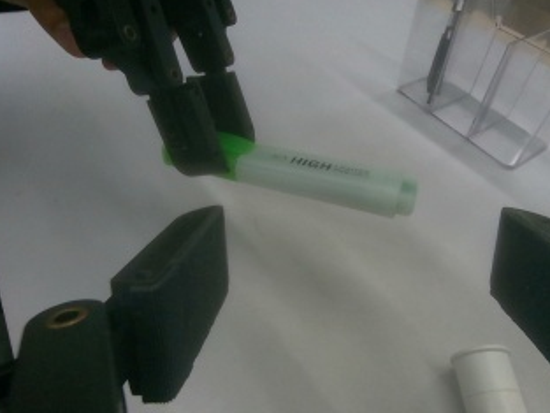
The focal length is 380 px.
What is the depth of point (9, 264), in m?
0.197
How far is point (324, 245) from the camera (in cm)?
22.5
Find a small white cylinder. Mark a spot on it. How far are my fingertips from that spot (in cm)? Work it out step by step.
Where the fingertips would meet: at (354, 224), depth ≈ 11.2 cm
Small white cylinder: at (489, 378), depth ≈ 15.9 cm
Forward = object depth - fingertip depth = 15.9 - 11.2 = 4.7 cm
Right of the fingertips ≈ 6.0 cm
Down from the fingertips ≈ 6.8 cm
Total distance = √(forward² + right² + down²) = √(4.7² + 6.0² + 6.8²) = 10.2 cm
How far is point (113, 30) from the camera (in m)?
0.125
